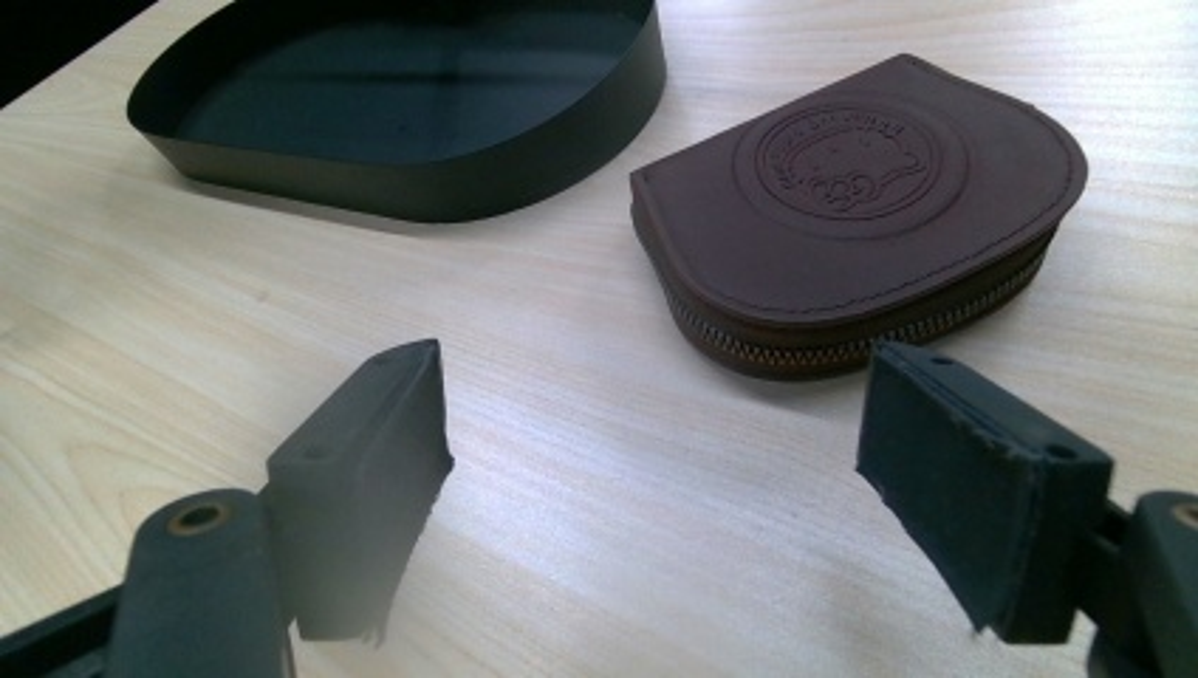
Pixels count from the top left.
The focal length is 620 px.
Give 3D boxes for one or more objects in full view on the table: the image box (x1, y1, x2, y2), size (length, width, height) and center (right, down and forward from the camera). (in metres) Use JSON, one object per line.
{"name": "brown leather zipper pouch", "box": [630, 56, 1088, 379], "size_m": [0.106, 0.079, 0.028], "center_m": [0.068, -0.031, 0.171]}

